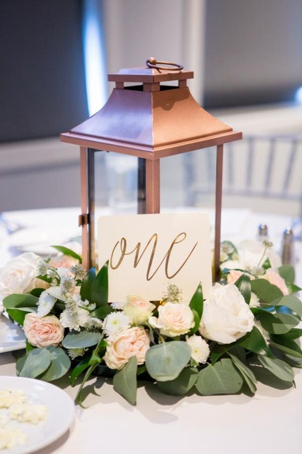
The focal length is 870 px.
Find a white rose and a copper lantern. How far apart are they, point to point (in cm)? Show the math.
White rose: at (225, 315), depth ≈ 101.5 cm
Copper lantern: at (147, 137), depth ≈ 106.2 cm
Offset across the image ≈ 22.9 cm
Depth offset = 106.2 - 101.5 = 4.7 cm
Straight-line distance = √(offset across the image² + depth offset²) = √(22.9² + 4.7²) = 23.4 cm
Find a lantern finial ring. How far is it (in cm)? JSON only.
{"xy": [155, 65], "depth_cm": 114.0}
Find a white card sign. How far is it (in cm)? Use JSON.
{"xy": [156, 254], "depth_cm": 107.4}
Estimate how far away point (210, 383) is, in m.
1.008
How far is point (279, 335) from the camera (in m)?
1.085
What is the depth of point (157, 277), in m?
1.071
